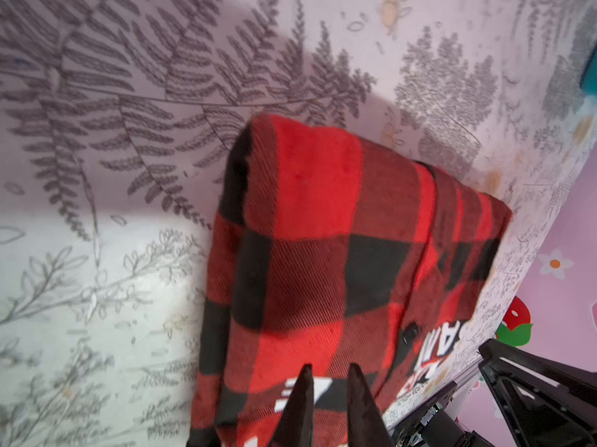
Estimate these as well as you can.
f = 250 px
the shirt at x=325, y=250 distance (gripper tips): 45 millimetres
